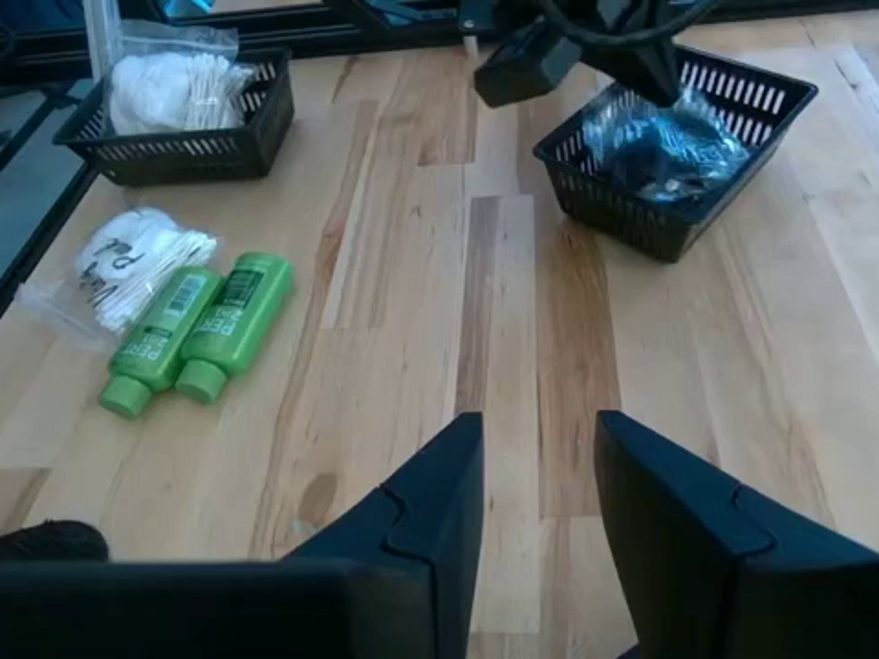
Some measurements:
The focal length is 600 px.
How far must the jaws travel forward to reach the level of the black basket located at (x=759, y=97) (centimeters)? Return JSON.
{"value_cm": 32.8}
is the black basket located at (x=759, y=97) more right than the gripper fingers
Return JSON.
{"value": true}
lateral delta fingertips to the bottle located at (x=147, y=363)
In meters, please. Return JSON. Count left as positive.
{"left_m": 0.204}
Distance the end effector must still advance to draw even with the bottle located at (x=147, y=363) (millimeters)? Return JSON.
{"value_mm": 206}
